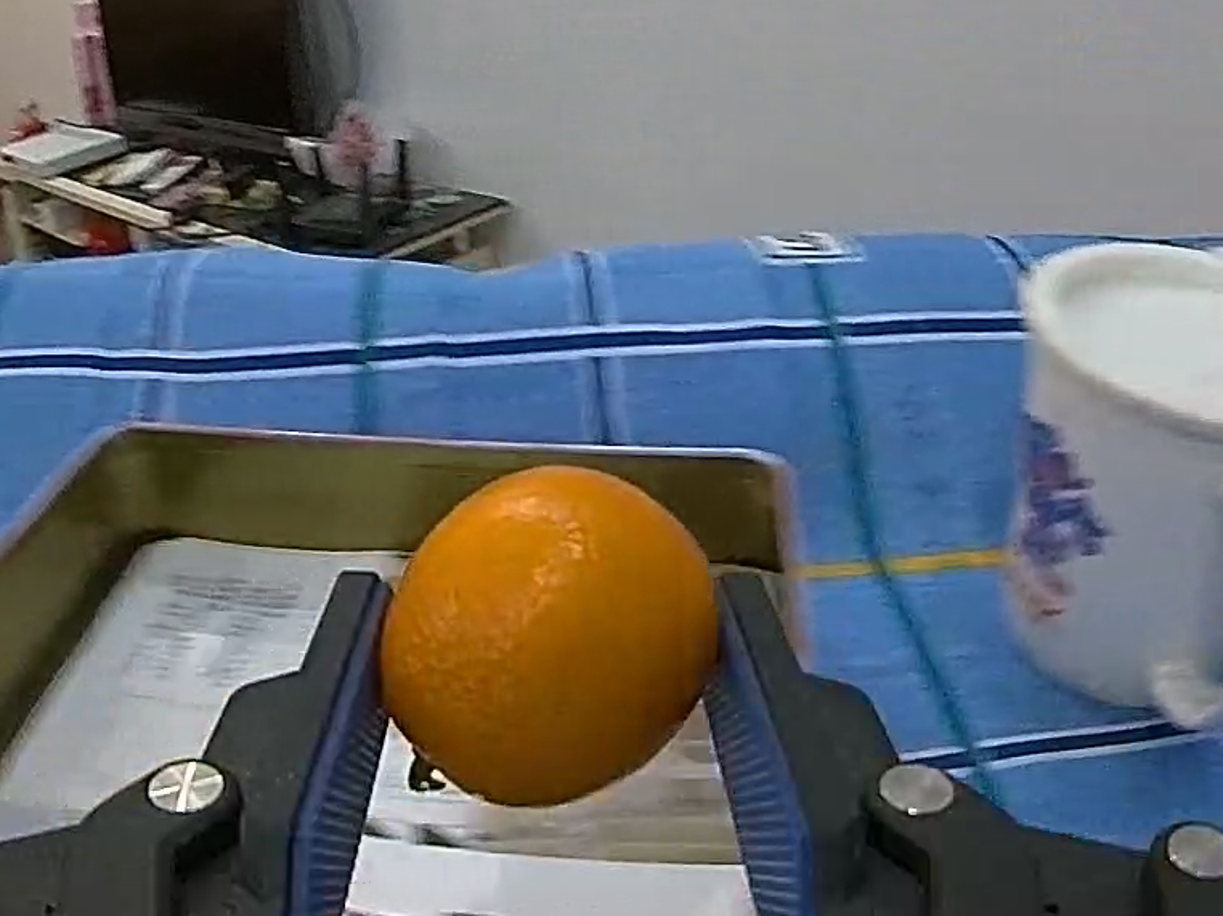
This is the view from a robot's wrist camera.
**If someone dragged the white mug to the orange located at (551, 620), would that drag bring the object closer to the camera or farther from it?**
Closer.

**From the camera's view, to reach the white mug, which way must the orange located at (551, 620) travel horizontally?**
Right.

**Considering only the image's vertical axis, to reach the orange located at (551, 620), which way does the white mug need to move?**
Down.

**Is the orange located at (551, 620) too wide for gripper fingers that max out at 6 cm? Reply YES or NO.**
NO.

